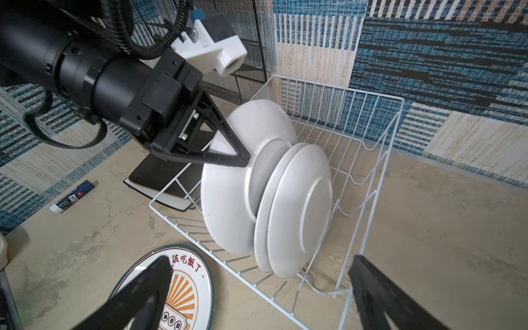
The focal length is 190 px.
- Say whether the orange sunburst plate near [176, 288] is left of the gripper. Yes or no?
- Yes
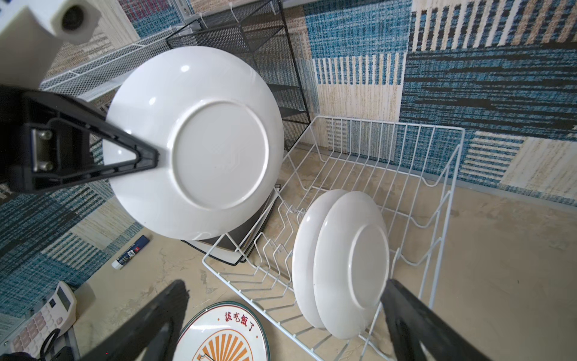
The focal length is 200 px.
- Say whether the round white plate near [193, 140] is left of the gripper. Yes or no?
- Yes
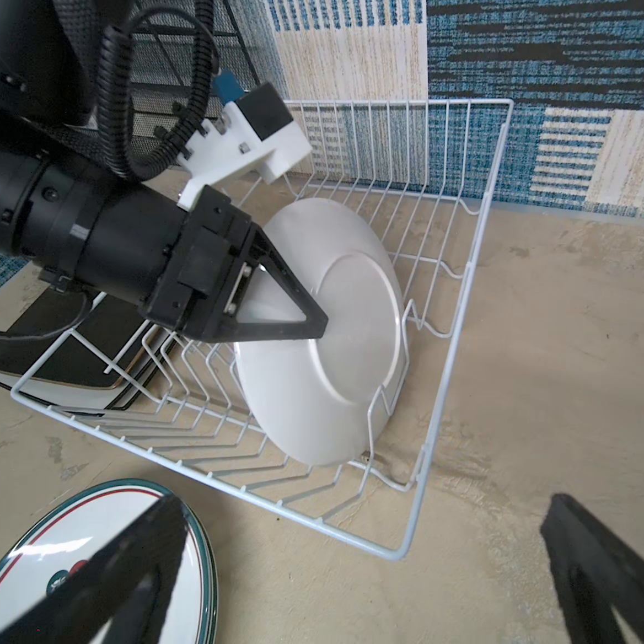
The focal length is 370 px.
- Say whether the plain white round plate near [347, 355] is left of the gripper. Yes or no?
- Yes
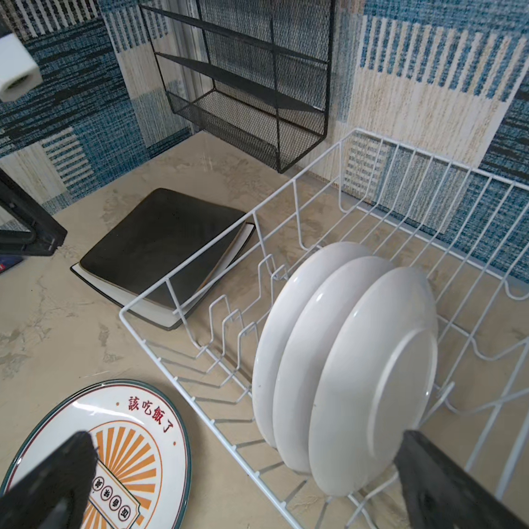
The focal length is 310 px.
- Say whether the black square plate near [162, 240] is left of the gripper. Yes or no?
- Yes
